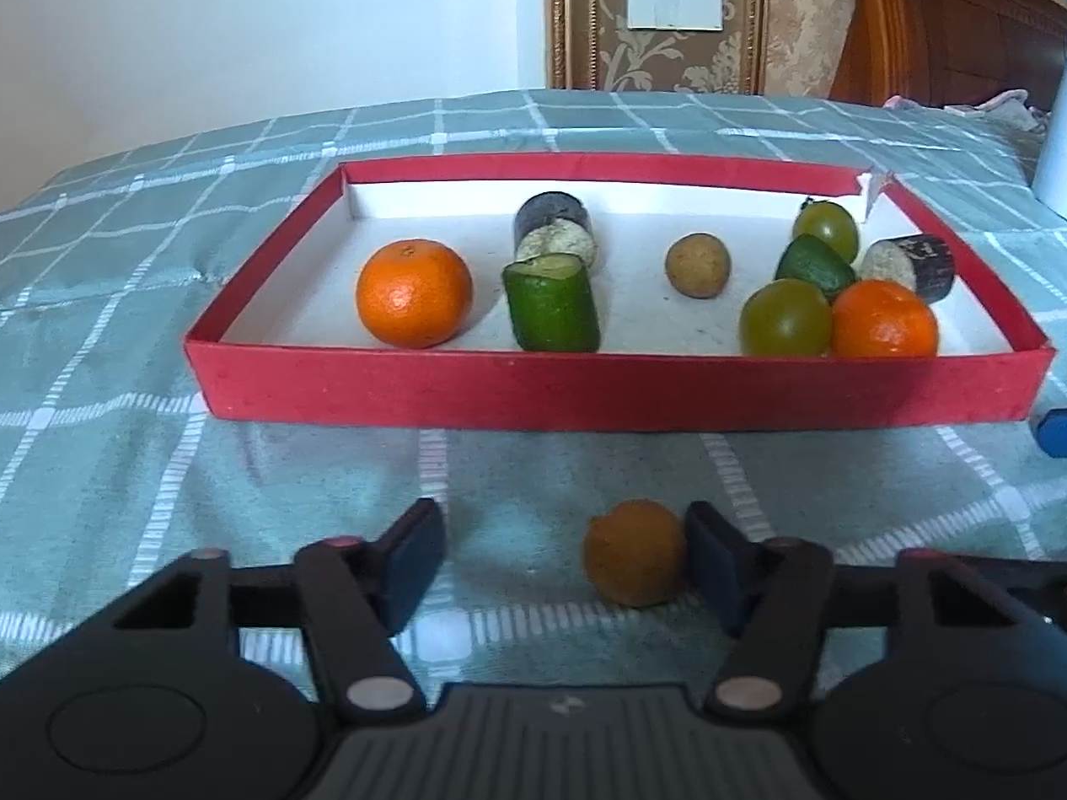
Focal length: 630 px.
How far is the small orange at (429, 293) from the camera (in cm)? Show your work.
Real size ≈ 4.3 cm
Opposite edges: (355, 293), (472, 293)
Size in the image = 472 - 355 = 117 px
Distance from the camera = focal length * real size / size in the image = 630 * 4.3 / 117 = 23.2 cm
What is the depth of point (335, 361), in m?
0.182
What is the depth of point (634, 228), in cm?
32.7
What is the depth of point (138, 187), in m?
0.433
